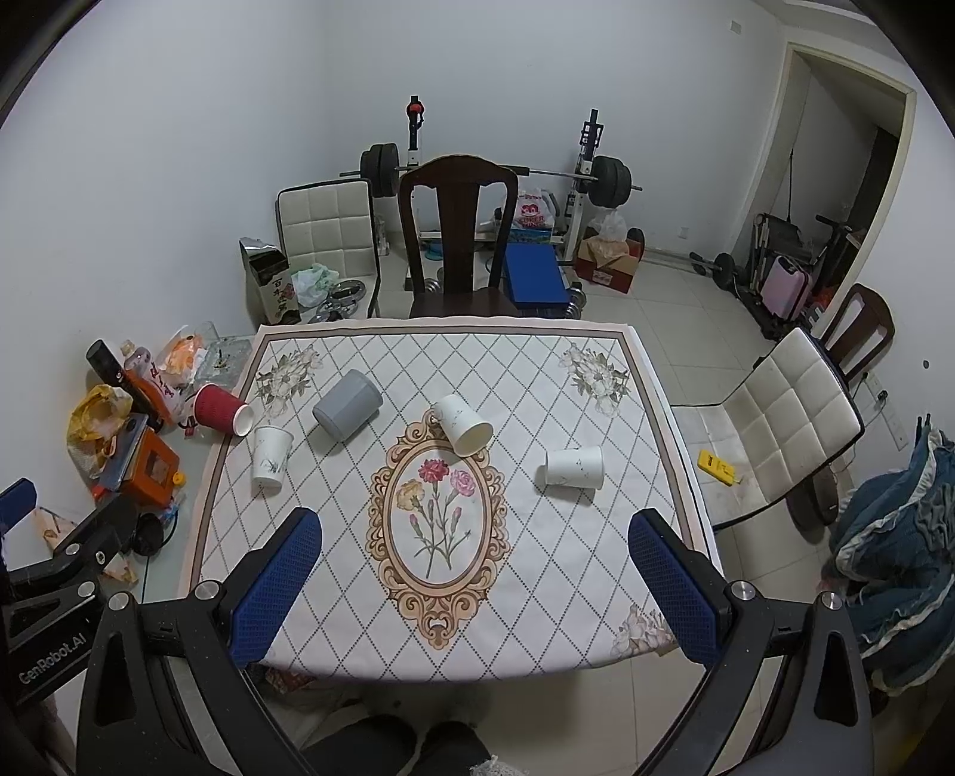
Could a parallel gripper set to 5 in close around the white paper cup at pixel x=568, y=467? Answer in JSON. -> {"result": true}
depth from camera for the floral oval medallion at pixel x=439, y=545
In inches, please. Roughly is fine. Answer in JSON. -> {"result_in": 20}
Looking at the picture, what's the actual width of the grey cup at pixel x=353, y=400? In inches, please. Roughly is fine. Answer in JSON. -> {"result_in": 4}
